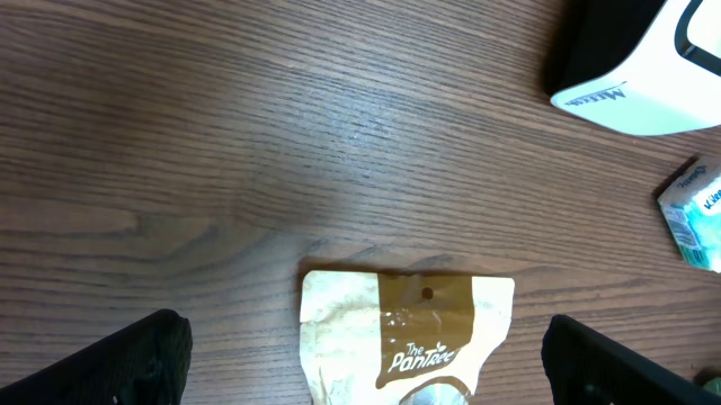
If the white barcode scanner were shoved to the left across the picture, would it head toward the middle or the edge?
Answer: the middle
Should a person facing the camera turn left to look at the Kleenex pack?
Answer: yes
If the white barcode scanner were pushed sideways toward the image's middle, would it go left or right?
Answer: left
